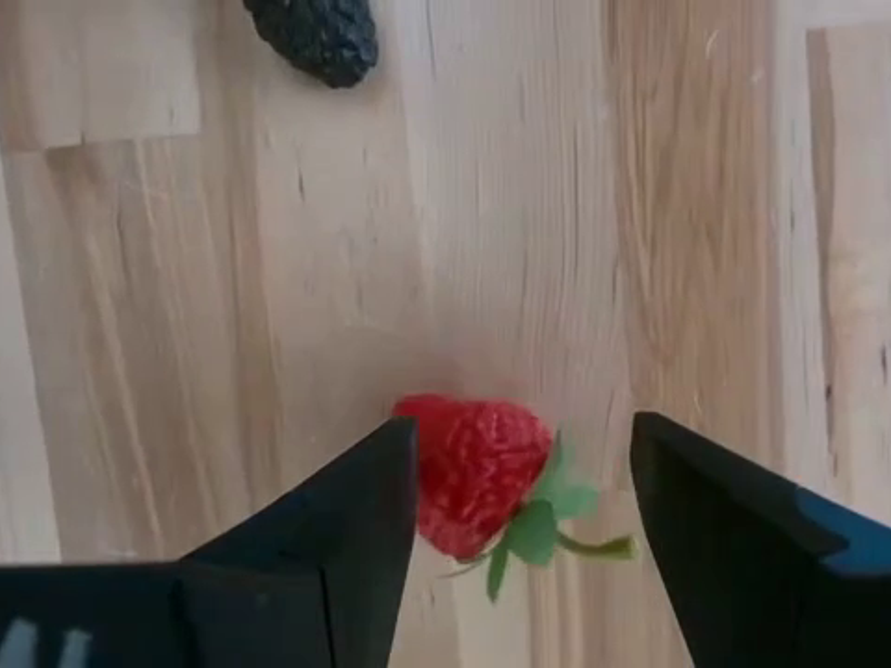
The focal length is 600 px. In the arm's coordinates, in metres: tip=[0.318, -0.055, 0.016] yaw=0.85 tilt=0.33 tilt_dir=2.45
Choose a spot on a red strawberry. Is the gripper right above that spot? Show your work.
Red strawberry: pixel (483, 436)
Where the gripper would land: (531, 436)
Offset right in the image ≈ -0.009 m
Offset up in the image ≈ 0.000 m
Image right, in the arm's axes = (cos(yaw), sin(yaw)) = (cos(0.85), sin(0.85)) = (0.660, 0.751)
Image up, in the arm's axes = (-sin(yaw), cos(yaw)) = (-0.751, 0.660)
Move = offset right × image right + offset up × image up = -0.009 × (0.660, 0.751) + 0.000 × (-0.751, 0.660) = (-0.006, -0.007) m
Target = tip + move = (0.318, -0.055) + (-0.006, -0.007) = (0.312, -0.062) m
Distance to move = √((-0.006)² + (-0.007)²) = 0.009 m
Lined up (within 0.02 m)? 0.009 < 0.02, so yes
